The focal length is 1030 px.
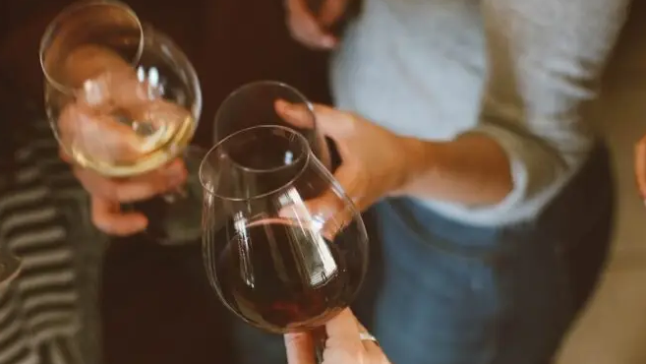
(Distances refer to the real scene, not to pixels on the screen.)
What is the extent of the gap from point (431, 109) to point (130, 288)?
51 cm

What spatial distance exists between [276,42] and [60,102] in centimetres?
38

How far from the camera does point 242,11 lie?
1099 mm

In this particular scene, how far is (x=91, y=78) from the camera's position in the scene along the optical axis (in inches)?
31.0

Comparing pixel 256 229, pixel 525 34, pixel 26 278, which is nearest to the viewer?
pixel 256 229

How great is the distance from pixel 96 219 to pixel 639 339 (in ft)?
2.94

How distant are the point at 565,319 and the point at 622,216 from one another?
2.00 ft

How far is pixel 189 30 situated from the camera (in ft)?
3.71

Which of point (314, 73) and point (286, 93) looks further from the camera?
point (314, 73)

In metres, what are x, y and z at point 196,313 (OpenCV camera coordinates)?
(-0.16, 0.17, 1.29)

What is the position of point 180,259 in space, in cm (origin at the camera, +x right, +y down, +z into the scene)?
(-16, 8, 111)

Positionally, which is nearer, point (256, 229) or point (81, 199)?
point (256, 229)

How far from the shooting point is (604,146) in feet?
3.22

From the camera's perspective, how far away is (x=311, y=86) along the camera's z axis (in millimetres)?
1105

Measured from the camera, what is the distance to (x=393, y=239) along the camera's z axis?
37.7 inches

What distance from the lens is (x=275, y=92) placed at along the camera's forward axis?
77 centimetres

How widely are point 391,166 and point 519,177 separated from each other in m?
0.13

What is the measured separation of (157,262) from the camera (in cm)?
120

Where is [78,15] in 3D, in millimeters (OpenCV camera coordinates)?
(-194, -132, 807)

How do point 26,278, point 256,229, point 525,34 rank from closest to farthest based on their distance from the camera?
point 256,229 → point 525,34 → point 26,278

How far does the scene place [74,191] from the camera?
3.19ft

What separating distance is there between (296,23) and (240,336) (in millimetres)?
346

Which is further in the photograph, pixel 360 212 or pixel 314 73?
pixel 314 73
